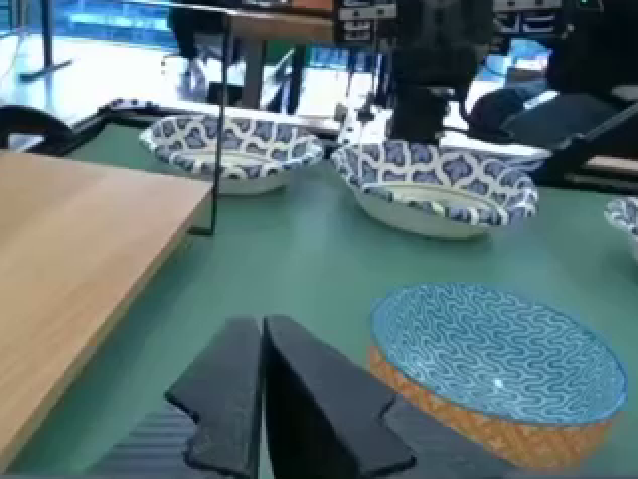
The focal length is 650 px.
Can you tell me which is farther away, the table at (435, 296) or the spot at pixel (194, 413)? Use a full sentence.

Comparing the spot at pixel (194, 413) and the table at (435, 296), the more distant object is the table at (435, 296).

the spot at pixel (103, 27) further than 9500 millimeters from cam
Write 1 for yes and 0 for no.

0

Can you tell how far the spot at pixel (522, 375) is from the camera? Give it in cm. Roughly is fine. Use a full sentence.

In camera coordinates, the spot at pixel (522, 375) has a depth of 34 centimeters.

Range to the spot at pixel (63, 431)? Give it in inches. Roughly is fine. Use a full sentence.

Seen from the camera, the spot at pixel (63, 431) lies at a depth of 13 inches.

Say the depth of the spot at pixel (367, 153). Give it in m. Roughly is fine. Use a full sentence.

From where the picture was taken, the spot at pixel (367, 153) is about 0.70 meters away.

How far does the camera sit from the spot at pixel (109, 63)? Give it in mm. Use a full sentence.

In this image, the depth of the spot at pixel (109, 63) is roughly 4859 millimeters.

